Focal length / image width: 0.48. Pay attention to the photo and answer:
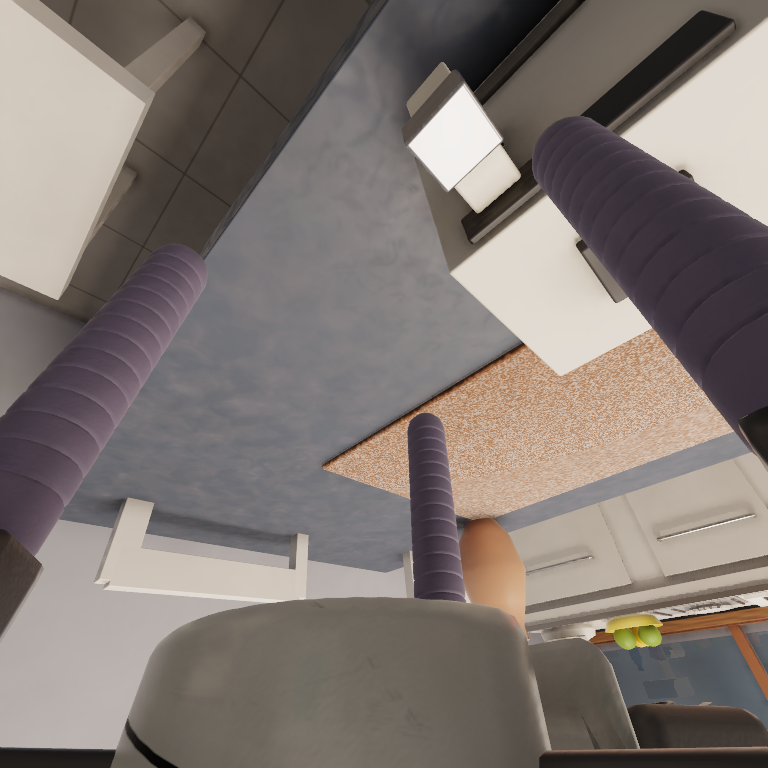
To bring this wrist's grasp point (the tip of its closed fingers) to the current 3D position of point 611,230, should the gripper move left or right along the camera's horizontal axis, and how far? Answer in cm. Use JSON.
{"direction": "right", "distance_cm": 3.7}

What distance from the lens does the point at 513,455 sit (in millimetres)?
834

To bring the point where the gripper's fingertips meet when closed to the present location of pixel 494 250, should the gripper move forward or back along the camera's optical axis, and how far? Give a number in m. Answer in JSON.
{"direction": "forward", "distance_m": 0.096}

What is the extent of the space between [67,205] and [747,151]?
852 mm

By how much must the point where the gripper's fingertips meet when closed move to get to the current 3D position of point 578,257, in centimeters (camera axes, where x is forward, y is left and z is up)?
(10.5, -12.2, 5.0)

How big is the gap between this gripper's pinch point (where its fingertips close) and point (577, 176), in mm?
73

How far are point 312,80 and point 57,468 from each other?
1.135 meters

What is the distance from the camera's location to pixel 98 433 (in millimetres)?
77

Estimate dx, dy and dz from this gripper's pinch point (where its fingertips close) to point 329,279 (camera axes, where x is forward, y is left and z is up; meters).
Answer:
(0.326, 0.066, 0.096)

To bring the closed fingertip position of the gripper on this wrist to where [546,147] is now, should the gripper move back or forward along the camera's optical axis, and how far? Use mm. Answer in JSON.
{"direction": "back", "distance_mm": 47}

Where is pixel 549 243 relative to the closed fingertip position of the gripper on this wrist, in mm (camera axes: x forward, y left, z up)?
(95, -99, 55)

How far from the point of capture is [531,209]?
216mm

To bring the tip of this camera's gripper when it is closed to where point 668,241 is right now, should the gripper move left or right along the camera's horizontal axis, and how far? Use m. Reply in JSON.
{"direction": "right", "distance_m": 0.039}

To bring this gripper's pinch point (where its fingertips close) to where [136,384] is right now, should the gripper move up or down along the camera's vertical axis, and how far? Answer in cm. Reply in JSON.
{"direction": "down", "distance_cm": 3.0}

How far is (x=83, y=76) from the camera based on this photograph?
51.2 centimetres

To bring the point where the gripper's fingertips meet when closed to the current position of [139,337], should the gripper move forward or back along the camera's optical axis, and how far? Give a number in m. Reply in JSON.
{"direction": "back", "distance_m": 0.047}

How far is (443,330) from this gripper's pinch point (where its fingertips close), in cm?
41.7

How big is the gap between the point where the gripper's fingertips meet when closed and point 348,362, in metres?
0.446

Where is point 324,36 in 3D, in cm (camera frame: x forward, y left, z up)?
(86.3, 13.3, 77.5)

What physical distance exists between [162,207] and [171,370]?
0.819 meters
